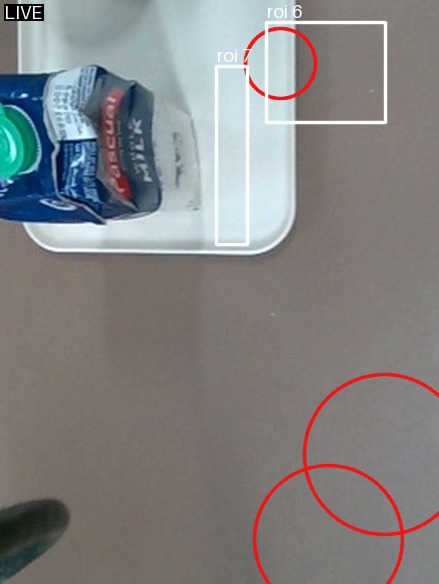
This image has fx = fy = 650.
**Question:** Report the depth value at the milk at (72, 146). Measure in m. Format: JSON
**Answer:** {"value_m": 0.291}

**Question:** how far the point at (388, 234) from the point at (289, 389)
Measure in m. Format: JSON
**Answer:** {"value_m": 0.134}

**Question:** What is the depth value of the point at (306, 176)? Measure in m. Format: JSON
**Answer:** {"value_m": 0.464}

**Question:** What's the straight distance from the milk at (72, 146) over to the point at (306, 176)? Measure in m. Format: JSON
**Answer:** {"value_m": 0.217}

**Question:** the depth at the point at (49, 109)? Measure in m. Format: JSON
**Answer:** {"value_m": 0.285}

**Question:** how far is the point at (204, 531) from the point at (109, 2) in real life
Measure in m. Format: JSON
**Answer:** {"value_m": 0.419}

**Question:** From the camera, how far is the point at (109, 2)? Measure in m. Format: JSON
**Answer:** {"value_m": 0.487}

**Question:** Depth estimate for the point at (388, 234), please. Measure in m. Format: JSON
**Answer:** {"value_m": 0.454}

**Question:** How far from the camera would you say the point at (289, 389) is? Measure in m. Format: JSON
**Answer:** {"value_m": 0.485}

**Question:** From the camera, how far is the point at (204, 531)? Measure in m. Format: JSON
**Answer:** {"value_m": 0.515}

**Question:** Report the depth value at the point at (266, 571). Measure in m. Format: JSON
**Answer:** {"value_m": 0.505}

